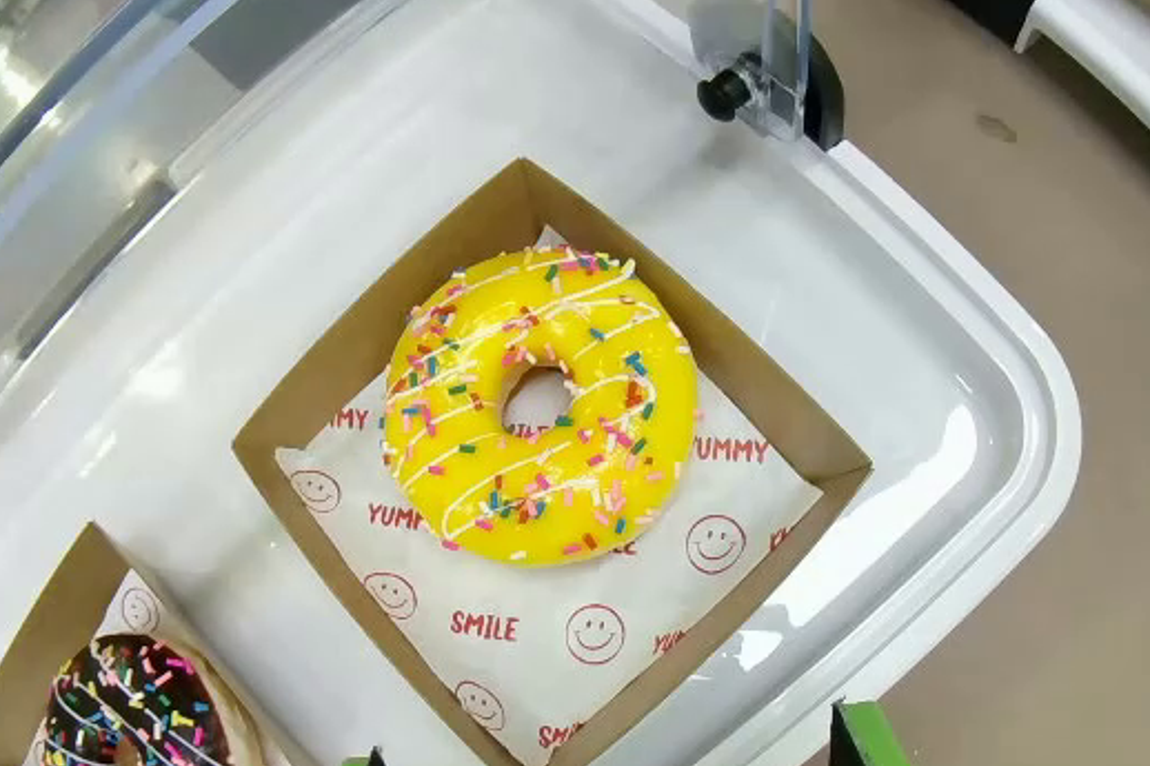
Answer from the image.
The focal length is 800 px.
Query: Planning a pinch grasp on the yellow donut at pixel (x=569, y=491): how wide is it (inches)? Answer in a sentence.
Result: From the image, the width of the yellow donut at pixel (x=569, y=491) is estimated at 3.4 in.
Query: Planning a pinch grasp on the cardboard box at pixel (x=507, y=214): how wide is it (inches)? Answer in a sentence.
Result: From the image, the width of the cardboard box at pixel (x=507, y=214) is estimated at 5.8 in.
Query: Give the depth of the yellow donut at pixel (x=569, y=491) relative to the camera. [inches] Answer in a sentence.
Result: Along the camera's viewing axis, the yellow donut at pixel (x=569, y=491) is 8.3 in out.
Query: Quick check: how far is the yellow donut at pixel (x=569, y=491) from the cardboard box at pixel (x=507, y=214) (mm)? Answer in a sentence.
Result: The actual distance between the yellow donut at pixel (x=569, y=491) and the cardboard box at pixel (x=507, y=214) is close to 93 mm.
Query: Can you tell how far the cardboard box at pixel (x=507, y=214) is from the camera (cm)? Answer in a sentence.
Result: The camera is separated from the cardboard box at pixel (x=507, y=214) by 24.0 cm.
